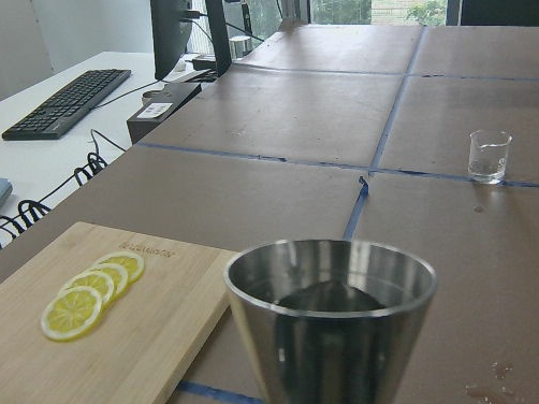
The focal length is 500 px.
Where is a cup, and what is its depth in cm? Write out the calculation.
Position in the image: (490, 156)
Edges: (468, 155), (507, 158)
Size in the image = √((507 − 468)² + (158 − 155)²) = 39 px
Actual size ≈ 4.9 cm
Depth = focal length × actual size / size in the image = 500 × 4.9 / 39 = 62.8 cm
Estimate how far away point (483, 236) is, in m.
0.564
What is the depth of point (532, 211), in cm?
59.9
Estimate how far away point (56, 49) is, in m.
2.259
